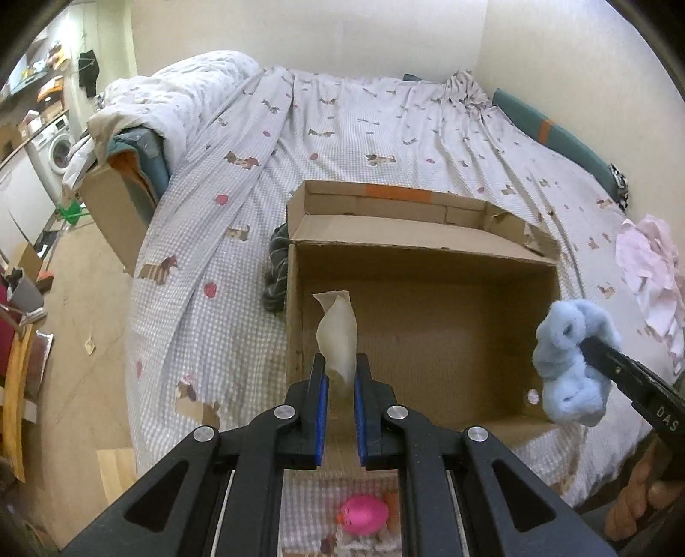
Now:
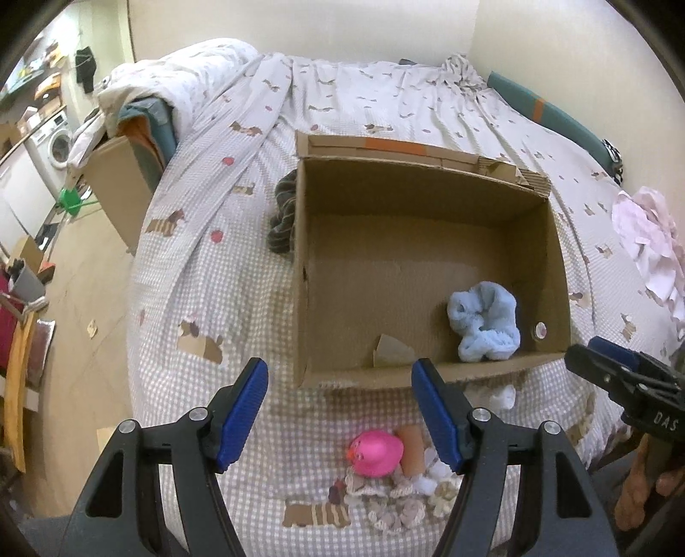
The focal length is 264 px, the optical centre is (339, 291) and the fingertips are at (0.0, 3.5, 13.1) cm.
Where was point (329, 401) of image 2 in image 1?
[322, 470]
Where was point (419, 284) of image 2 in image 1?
[415, 354]
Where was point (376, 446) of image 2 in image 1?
[364, 513]
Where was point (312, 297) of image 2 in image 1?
[306, 369]
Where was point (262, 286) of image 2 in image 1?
[257, 351]
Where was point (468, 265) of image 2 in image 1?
[466, 329]
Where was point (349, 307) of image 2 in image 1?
[343, 380]
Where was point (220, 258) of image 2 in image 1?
[214, 316]
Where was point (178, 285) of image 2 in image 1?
[173, 343]
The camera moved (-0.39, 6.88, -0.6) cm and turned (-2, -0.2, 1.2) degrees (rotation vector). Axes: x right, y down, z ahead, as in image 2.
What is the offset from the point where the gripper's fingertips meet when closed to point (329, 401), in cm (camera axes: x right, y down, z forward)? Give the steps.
Same point in image 1: (322, 470)
Lens distortion: too large to triangulate
Depth ≈ 23.4 cm
Right of the camera ≈ -0.9 cm
Down from the camera ≈ 10.3 cm
Offset = (right, down, depth) - fingertips = (-0.9, 10.3, 23.4) - (0.0, 3.5, 13.1) = (-0.9, 6.8, 10.3) cm
Between the fingers? no
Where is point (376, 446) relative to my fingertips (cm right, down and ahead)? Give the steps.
Same point in image 1: (364, 513)
Lens distortion: too large to triangulate
Depth ≈ 18.8 cm
Right of the camera ≈ 3.0 cm
Down from the camera ≈ 12.6 cm
Offset = (right, down, depth) - fingertips = (3.0, 12.6, 18.8) - (0.0, 3.5, 13.1) = (3.0, 9.1, 5.7) cm
Between the fingers? no
